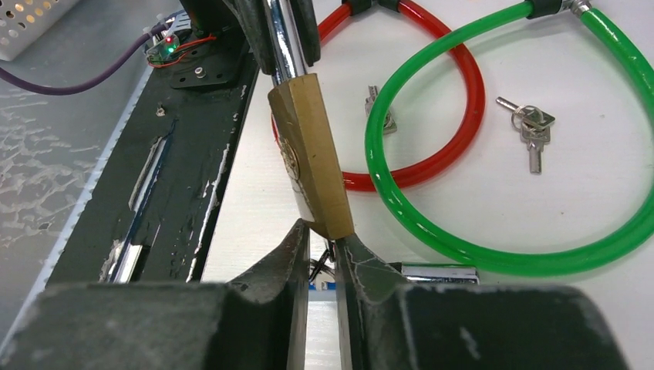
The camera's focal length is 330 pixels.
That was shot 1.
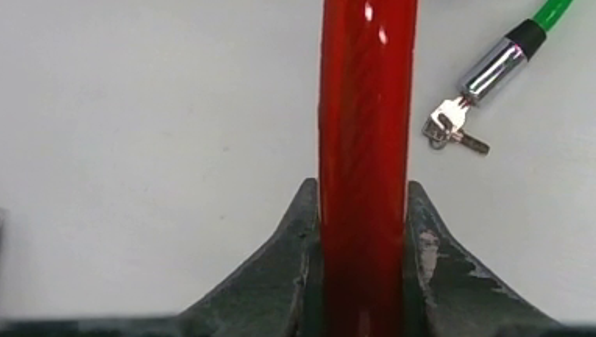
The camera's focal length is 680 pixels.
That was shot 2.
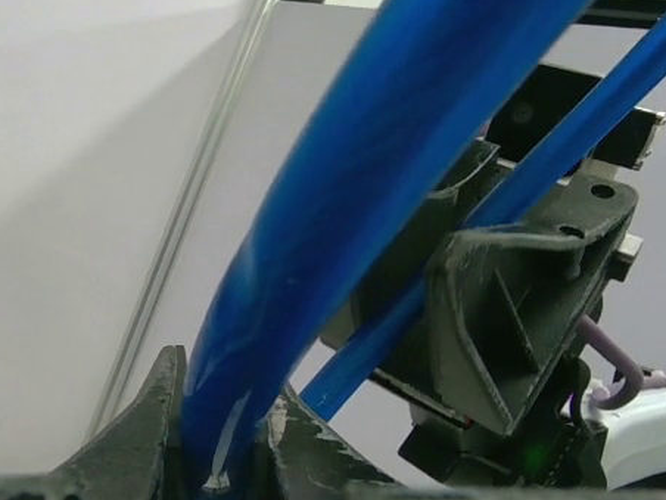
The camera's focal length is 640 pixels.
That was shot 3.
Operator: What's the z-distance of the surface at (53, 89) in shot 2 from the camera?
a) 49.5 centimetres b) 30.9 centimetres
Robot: a)
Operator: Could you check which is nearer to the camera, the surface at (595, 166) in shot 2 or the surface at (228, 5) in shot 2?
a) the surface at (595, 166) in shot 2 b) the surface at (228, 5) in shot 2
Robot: a)
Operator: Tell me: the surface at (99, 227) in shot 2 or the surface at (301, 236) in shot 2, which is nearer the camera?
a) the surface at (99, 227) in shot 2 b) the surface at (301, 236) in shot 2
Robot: b)
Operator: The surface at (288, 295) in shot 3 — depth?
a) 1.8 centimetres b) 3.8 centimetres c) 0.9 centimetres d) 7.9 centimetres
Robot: d)
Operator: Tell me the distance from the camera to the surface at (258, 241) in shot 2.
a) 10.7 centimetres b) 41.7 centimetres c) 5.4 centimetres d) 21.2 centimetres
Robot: b)
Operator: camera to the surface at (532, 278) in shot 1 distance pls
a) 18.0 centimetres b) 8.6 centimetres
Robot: a)
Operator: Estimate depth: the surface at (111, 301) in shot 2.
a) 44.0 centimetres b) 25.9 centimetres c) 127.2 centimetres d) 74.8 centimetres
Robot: a)
